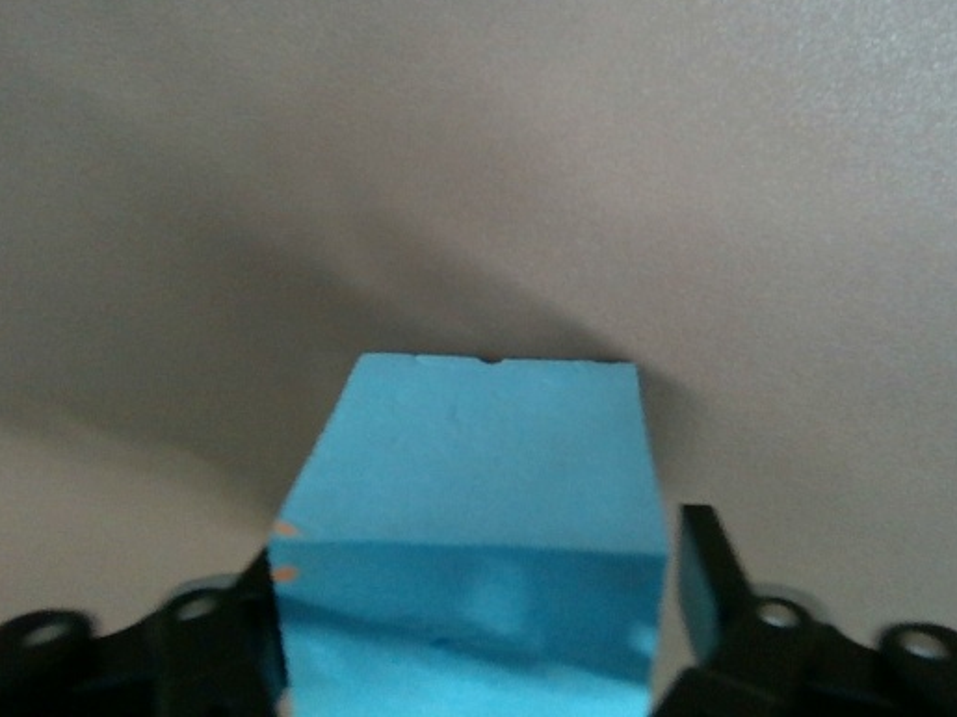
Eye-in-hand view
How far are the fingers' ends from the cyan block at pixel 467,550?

7 centimetres.

